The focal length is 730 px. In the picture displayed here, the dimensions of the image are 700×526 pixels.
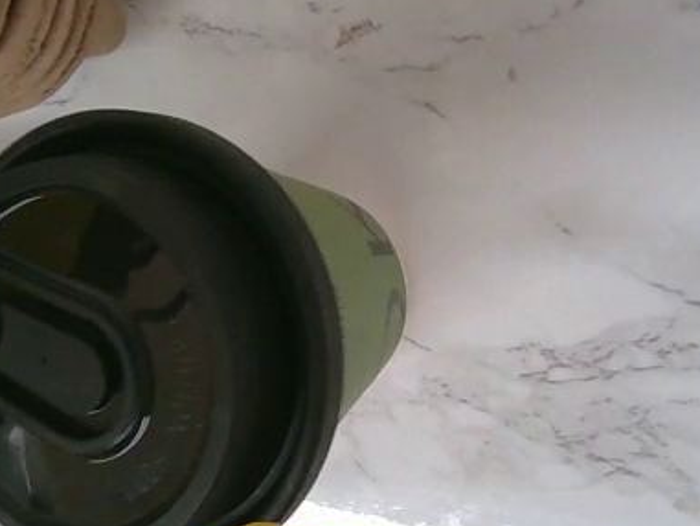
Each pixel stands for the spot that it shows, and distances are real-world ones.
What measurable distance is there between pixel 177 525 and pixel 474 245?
0.431 feet

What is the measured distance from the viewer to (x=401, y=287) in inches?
8.56

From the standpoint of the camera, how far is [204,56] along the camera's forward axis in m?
0.24

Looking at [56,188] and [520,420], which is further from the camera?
[520,420]

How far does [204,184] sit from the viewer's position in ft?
0.39

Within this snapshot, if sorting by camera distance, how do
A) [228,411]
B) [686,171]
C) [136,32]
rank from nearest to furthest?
[228,411]
[686,171]
[136,32]

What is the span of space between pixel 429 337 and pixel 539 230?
0.147 feet

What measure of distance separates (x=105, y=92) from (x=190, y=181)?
0.517 ft

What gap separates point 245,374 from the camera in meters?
0.11

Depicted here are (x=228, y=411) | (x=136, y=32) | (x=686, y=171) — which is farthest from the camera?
(x=136, y=32)

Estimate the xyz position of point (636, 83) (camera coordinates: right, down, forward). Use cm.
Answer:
(7.5, -4.7, 20.1)

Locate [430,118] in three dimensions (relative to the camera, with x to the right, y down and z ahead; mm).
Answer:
(23, -43, 219)

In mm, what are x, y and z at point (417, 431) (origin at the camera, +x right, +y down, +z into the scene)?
(21, 52, 227)

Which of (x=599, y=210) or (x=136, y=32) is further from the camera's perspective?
(x=136, y=32)

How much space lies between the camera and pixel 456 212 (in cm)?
21.8

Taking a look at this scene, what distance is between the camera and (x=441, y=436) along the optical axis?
0.22 meters

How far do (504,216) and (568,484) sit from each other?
0.08m

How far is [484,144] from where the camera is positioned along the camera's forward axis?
0.703 feet

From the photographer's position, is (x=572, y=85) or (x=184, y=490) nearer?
(x=184, y=490)

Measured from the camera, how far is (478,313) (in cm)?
21.8

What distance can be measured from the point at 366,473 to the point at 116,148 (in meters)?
0.15

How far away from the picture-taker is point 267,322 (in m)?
0.12

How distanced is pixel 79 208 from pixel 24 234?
0.52 inches
